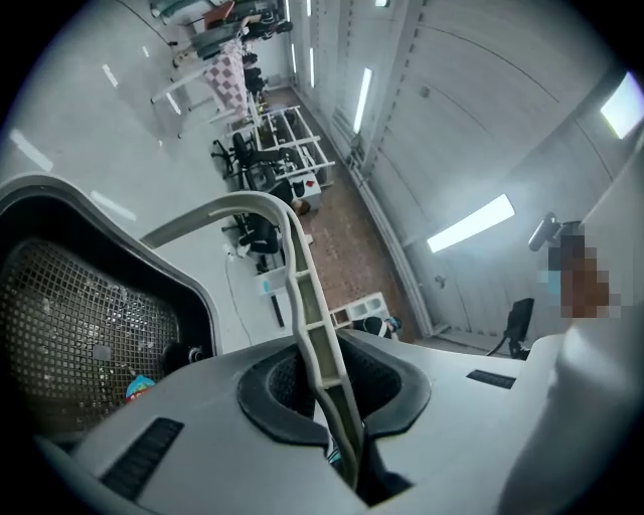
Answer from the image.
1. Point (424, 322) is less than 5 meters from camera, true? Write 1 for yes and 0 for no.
1
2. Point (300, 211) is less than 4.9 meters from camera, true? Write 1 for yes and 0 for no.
1
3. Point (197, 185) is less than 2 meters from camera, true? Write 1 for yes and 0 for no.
1
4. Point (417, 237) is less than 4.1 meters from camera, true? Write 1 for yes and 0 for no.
1
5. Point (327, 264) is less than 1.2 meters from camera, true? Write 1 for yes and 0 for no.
0
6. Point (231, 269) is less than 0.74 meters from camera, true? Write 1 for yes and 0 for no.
0
